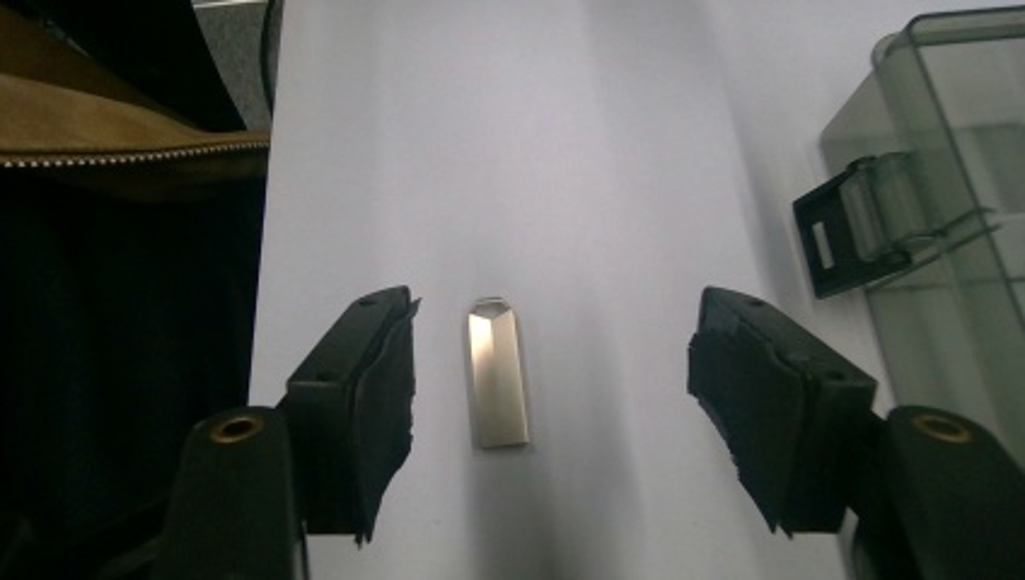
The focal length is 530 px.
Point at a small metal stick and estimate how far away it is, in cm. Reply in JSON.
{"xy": [496, 370], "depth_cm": 13.5}
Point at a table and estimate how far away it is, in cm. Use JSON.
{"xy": [578, 146], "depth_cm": 15.6}
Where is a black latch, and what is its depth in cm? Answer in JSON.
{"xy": [861, 225], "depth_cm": 11.9}
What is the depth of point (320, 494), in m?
0.071
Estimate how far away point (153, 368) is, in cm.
16.3
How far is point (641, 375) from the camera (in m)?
0.134
